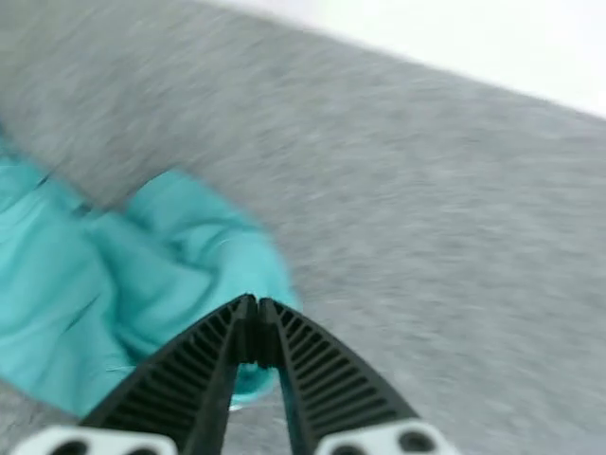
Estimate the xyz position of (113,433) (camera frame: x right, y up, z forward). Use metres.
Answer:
(-0.034, -0.035, 0.073)

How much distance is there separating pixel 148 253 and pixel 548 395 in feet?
0.907

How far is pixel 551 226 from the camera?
323mm

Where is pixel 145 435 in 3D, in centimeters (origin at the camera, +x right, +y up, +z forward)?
(-2.9, -3.7, 7.6)

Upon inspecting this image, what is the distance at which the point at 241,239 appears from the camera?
11.44 inches

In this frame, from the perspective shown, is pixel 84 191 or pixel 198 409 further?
pixel 84 191

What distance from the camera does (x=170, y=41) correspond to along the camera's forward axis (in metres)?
0.398

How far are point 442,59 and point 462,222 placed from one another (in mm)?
156

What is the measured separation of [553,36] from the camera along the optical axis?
0.326 meters

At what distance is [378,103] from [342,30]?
0.273 ft

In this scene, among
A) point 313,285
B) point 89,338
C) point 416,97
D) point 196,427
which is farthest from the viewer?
point 416,97

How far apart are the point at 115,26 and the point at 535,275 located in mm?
424

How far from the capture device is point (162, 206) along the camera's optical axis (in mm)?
318

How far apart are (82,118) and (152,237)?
0.143 meters

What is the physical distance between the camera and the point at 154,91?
37.5cm

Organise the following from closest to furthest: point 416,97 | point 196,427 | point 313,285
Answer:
point 196,427
point 313,285
point 416,97

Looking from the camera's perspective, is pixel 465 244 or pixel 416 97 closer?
pixel 465 244

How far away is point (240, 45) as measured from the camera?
1.298 feet

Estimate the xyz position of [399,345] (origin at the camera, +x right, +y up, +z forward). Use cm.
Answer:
(6.0, -7.9, 28.7)

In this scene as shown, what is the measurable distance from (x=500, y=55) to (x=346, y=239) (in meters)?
0.204

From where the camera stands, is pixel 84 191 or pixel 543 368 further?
pixel 84 191

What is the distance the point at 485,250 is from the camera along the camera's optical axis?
0.315m

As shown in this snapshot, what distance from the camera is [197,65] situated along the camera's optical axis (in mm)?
386
